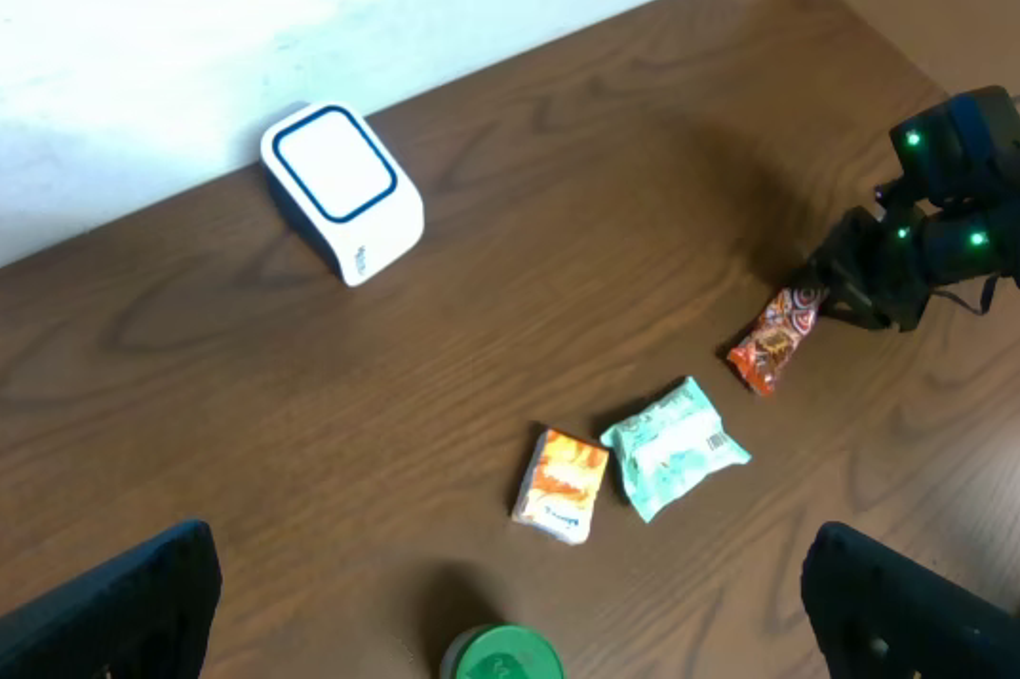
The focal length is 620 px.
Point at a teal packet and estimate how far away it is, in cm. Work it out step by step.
Position in the image: (674, 447)
Endpoints: (645, 409), (694, 484)
Span in the image = sqrt((694 - 645)^2 + (484 - 409)^2) = 90 px
Physical span ≈ 7.1 cm
Distance = focal length * physical span / span in the image = 620 * 7.1 / 90 = 48.9 cm
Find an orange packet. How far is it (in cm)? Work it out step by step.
Position in the image: (554, 506)
Endpoints: (547, 531), (580, 442)
Span in the image = sqrt((580 - 547)^2 + (531 - 442)^2) = 95 px
Physical span ≈ 7.1 cm
Distance = focal length * physical span / span in the image = 620 * 7.1 / 95 = 46.3 cm
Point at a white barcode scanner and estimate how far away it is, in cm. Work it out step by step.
Position in the image: (343, 191)
Endpoints: (285, 118), (394, 260)
Span in the image = sqrt((394 - 285)^2 + (260 - 118)^2) = 179 px
Physical span ≈ 13.9 cm
Distance = focal length * physical span / span in the image = 620 * 13.9 / 179 = 48.1 cm
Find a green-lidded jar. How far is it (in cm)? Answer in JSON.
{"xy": [516, 647], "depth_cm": 36.1}
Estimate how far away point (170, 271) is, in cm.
50.1
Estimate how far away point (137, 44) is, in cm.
40.9
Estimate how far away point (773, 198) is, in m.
0.676
